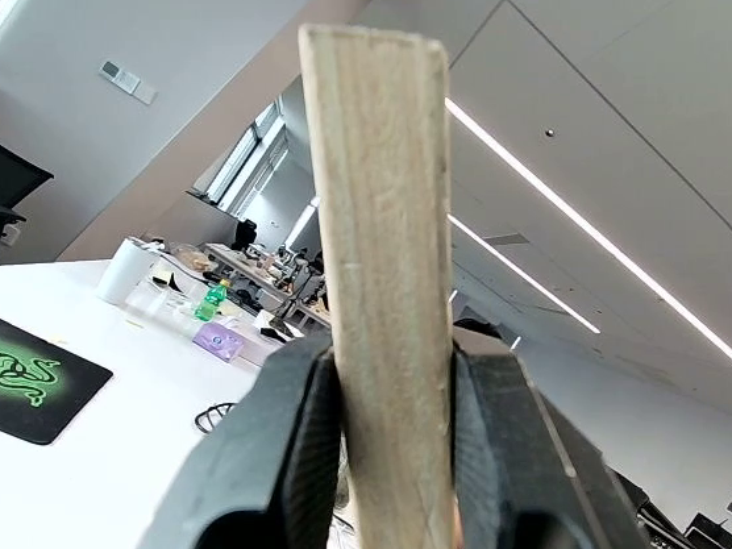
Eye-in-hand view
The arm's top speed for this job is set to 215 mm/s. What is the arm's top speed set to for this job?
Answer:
215 mm/s.
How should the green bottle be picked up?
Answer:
Grip it gently around the middle and keep it upright in case it has liquid inside.
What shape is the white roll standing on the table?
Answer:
A cylinder.
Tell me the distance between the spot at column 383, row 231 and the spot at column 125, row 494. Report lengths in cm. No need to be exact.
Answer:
62 cm
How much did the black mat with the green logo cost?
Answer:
Can't tell from the photo.
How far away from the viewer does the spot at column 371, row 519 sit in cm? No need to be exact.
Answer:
8 cm
